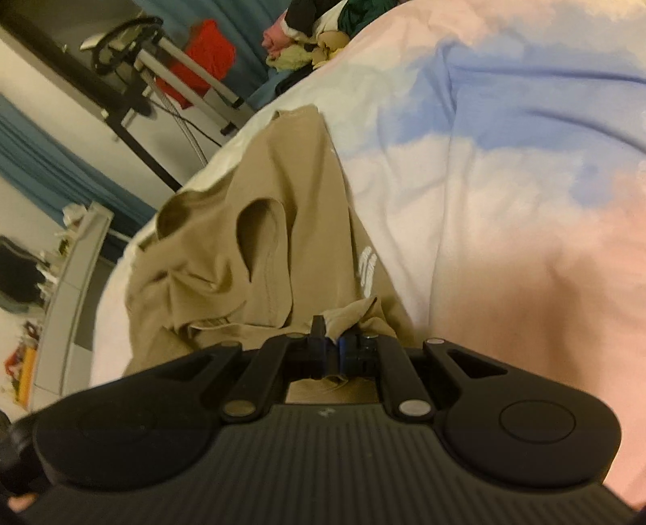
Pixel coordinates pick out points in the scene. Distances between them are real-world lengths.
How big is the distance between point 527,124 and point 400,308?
0.150 metres

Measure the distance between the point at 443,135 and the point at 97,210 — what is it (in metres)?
1.781

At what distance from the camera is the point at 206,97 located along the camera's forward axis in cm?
89.2

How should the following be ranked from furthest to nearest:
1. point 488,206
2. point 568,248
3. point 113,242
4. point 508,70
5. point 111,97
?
point 113,242, point 111,97, point 508,70, point 488,206, point 568,248

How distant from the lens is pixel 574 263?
0.111 metres

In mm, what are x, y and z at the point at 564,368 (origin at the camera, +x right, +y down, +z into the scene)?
(105, 52, 95)

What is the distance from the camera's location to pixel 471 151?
0.572ft

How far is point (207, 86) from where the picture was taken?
875mm

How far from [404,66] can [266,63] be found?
1.044 metres

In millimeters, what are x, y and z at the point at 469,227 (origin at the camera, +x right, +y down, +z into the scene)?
(78, -13, 154)

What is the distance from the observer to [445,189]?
174 mm

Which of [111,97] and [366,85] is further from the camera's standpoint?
[111,97]

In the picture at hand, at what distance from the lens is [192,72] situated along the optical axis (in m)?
0.809

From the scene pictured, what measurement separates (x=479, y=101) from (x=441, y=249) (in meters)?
0.129

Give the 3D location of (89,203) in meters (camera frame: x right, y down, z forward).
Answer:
(-1.409, -0.285, 1.336)

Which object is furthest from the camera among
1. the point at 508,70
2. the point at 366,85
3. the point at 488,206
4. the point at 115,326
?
the point at 115,326

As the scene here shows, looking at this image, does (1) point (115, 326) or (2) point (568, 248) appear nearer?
(2) point (568, 248)

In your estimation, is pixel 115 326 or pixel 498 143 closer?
pixel 498 143

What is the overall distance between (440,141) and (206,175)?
0.355 metres

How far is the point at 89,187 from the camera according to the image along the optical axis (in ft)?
4.231

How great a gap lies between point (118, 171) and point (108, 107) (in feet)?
1.279

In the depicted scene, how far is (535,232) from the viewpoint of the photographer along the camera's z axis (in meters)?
0.130

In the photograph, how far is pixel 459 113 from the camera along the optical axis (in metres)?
0.193
